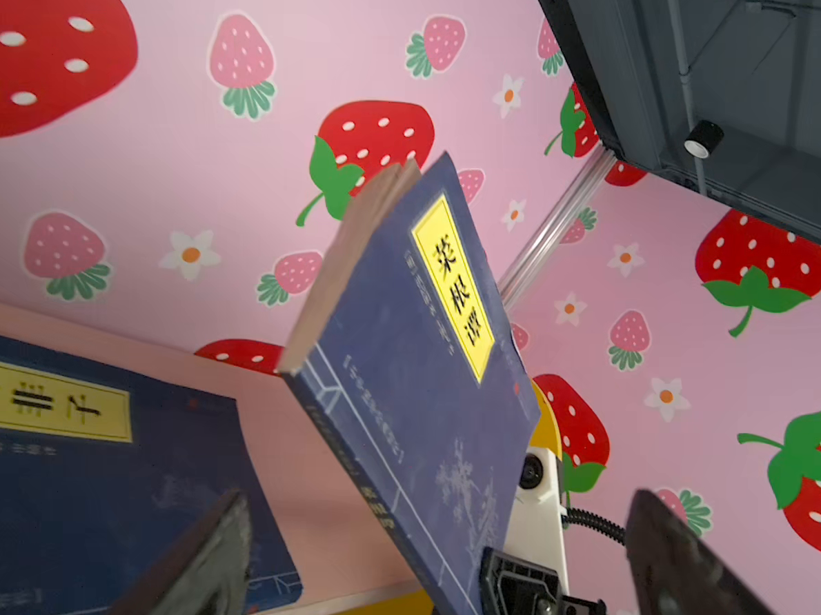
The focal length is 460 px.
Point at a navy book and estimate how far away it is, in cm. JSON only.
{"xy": [402, 368], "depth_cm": 17.7}
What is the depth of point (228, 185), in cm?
52.4
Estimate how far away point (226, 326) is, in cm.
60.4
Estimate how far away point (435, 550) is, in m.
0.186
